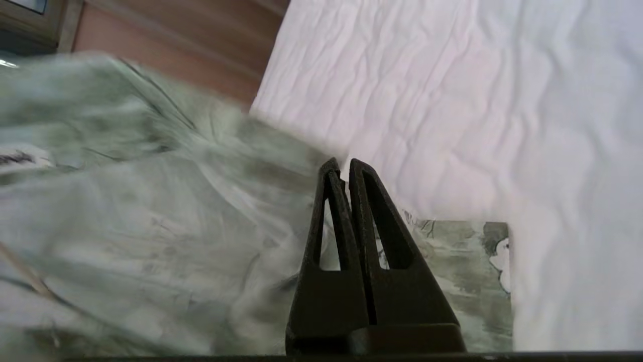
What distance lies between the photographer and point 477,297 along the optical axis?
11.09 inches

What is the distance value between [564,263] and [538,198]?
5.3 centimetres

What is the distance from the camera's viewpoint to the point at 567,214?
0.811 ft

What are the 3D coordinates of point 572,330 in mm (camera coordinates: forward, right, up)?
(229, 179, -105)

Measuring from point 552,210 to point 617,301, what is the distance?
0.07 metres

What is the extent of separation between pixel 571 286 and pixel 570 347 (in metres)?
0.04

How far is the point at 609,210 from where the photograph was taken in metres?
0.23

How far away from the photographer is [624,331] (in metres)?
0.21

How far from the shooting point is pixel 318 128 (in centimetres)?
58.1

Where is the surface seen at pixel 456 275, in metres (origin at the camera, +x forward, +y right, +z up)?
(0.300, 0.125, -0.085)

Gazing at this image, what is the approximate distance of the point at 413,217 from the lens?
0.36 metres

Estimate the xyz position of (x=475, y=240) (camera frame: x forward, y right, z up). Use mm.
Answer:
(298, 142, -53)

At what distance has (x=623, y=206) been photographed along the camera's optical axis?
21.8 centimetres

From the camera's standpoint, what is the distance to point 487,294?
10.95 inches

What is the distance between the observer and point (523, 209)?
0.27m
